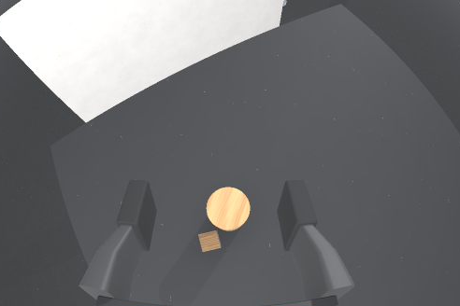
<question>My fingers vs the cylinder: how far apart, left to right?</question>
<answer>right 1.3 centimeters</answer>
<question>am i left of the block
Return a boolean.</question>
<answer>false</answer>
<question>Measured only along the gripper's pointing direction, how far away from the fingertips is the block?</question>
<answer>9.1 centimeters</answer>
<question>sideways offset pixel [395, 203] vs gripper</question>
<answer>right 30.7 centimeters</answer>
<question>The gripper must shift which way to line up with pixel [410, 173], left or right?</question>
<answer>right</answer>
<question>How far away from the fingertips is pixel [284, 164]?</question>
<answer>28.1 centimeters</answer>
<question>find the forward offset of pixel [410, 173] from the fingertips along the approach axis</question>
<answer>16.5 centimeters</answer>
